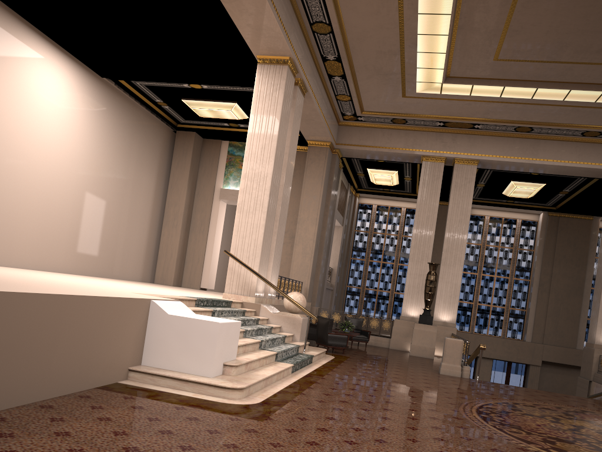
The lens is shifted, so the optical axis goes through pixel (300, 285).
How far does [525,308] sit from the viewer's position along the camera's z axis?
22937 millimetres

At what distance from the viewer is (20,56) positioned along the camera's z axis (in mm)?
11248

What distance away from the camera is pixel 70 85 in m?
12.9

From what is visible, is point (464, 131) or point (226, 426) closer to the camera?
point (226, 426)

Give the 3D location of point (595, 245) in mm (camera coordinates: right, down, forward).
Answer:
(12487, -1684, 21936)

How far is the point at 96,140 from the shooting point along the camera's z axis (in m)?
14.2

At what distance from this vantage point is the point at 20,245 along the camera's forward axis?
11998mm

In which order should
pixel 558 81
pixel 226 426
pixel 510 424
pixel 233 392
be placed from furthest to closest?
pixel 558 81, pixel 510 424, pixel 233 392, pixel 226 426

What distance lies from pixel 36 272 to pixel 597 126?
49.9 ft

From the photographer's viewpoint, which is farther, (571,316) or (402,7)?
(571,316)

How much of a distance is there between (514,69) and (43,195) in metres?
11.8

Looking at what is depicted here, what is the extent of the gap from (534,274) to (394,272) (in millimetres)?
6025

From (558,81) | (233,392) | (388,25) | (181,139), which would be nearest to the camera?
(233,392)

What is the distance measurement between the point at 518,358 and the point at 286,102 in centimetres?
1584

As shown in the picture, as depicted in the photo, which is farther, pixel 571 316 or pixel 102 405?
pixel 571 316

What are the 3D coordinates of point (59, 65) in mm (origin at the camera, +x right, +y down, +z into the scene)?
(-5799, -5265, 12416)

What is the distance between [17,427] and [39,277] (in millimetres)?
4955

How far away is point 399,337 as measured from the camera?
16514mm

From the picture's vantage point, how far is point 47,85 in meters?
12.1

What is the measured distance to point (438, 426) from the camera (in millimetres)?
5940

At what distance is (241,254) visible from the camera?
37.0 ft

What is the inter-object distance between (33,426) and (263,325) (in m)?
6.57

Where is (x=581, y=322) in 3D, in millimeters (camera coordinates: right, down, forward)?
(11866, 1575, 21894)
